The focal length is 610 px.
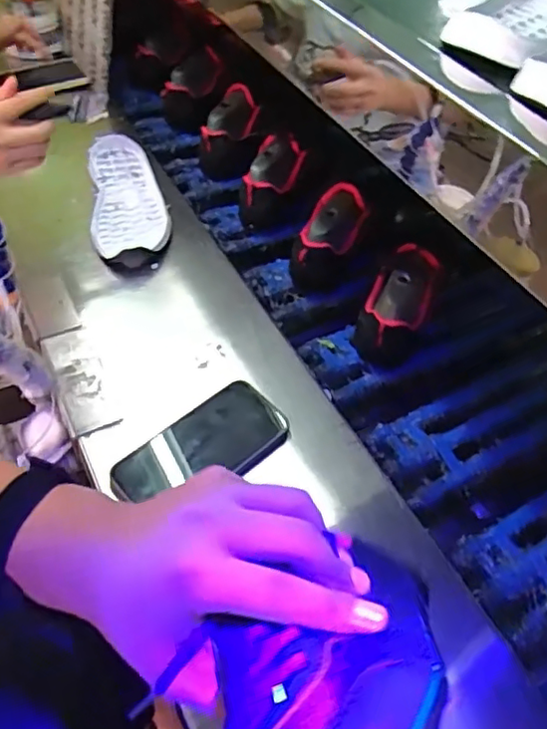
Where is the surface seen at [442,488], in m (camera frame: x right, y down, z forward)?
(0.176, 0.125, 0.643)

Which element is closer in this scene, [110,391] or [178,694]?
[178,694]

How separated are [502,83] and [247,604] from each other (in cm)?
40.1

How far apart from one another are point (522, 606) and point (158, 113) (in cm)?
96.4

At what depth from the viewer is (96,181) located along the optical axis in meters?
0.866

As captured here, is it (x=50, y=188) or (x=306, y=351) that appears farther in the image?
(x=50, y=188)

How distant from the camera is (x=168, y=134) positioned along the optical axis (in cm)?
107.7

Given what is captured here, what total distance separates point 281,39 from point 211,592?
3.923ft

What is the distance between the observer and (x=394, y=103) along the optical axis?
90.6cm

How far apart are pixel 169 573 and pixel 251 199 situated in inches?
25.79

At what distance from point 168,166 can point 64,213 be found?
0.792 ft

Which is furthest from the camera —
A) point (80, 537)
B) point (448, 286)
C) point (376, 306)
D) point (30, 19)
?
point (30, 19)

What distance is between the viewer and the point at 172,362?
0.674 m

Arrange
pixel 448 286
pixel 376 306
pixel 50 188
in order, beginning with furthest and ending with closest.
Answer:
pixel 448 286 > pixel 50 188 > pixel 376 306

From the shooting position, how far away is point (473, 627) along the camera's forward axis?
53.5 cm

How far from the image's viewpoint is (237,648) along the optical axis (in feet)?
0.940

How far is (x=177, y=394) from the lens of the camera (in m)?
0.646

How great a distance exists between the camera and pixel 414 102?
3.007ft

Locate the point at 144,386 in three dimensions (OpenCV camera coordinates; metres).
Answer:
(-0.132, 0.020, 0.649)

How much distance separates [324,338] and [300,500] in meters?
0.458

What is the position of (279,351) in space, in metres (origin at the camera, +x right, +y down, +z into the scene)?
(0.008, -0.019, 0.707)

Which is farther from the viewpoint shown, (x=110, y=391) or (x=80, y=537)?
(x=110, y=391)

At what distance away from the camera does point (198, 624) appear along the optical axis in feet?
0.988
